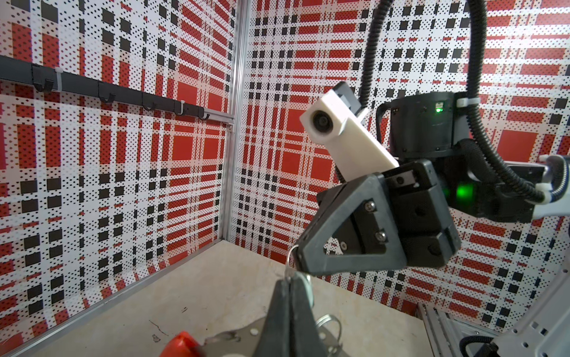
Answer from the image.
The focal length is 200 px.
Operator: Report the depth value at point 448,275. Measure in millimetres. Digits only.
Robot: 585
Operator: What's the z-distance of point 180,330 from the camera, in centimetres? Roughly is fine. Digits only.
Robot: 43
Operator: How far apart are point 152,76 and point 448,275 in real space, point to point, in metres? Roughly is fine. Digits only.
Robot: 0.95
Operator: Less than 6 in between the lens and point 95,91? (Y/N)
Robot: N.
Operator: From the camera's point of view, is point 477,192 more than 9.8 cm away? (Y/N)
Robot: Y.
